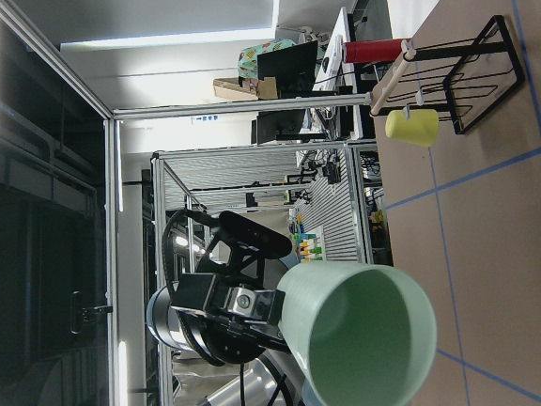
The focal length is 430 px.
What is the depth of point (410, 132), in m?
0.853
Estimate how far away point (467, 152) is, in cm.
89.9
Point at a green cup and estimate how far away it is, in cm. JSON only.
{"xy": [358, 325], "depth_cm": 29.4}
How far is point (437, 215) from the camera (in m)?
1.068
